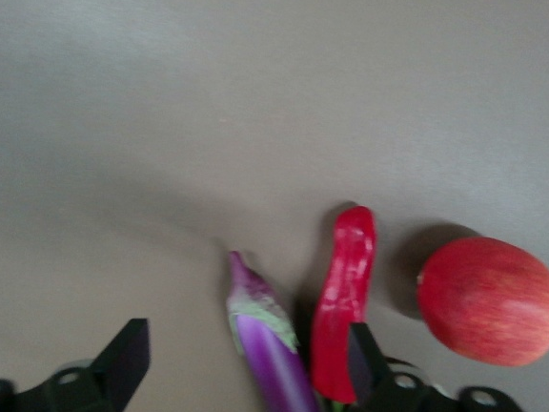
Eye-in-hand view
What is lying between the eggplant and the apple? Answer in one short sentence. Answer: A red chili pepper is lying between them.
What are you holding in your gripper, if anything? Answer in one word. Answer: Nothing
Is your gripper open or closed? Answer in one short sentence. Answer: The gripper is open.
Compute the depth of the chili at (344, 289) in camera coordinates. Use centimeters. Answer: ~23.5 cm
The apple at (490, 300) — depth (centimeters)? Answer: ~20.2 cm
